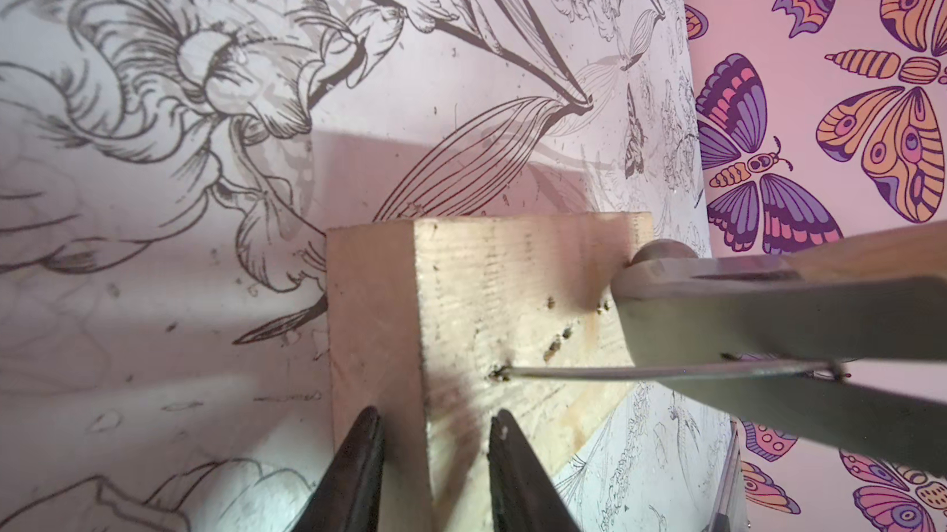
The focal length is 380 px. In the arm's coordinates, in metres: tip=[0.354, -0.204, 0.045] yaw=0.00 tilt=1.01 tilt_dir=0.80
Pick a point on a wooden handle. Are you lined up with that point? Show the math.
Wooden handle: at (889, 247)
Going straight down, the gripper lands at: (440, 430)
Offset right in the image ≈ 0.078 m
Offset up in the image ≈ 0.042 m
Image right, in the arm's axes = (cos(yaw), sin(yaw)) = (cos(0.00), sin(0.00)) = (1.000, 0.000)
Image up, in the arm's axes = (-sin(yaw), cos(yaw)) = (0.000, 1.000)
Move = offset right × image right + offset up × image up = 0.078 × (1.000, 0.000) + 0.042 × (0.000, 1.000) = (0.078, 0.042) m
New position = tip + move = (0.354, -0.204) + (0.078, 0.042) = (0.432, -0.162) m
Distance to move = √(0.078² + 0.042²) = 0.089 m
Lined up (within 0.02 m)? 0.089 ≥ 0.02, so no
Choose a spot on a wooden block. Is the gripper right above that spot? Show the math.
Wooden block: at (456, 297)
Going straight down, the gripper lands at: (440, 430)
Offset right in the image ≈ -0.001 m
Offset up in the image ≈ 0.030 m
Image right, in the arm's axes = (cos(yaw), sin(yaw)) = (cos(0.00), sin(0.00)) = (1.000, 0.000)
Image up, in the arm's axes = (-sin(yaw), cos(yaw)) = (0.000, 1.000)
Move = offset right × image right + offset up × image up = -0.001 × (1.000, 0.000) + 0.030 × (0.000, 1.000) = (-0.001, 0.030) m
New position = tip + move = (0.354, -0.204) + (-0.001, 0.030) = (0.353, -0.174) m
Distance to move = √((-0.001)² + 0.030²) = 0.030 m
Lined up (within 0.02 m)? 0.030 ≥ 0.02, so no
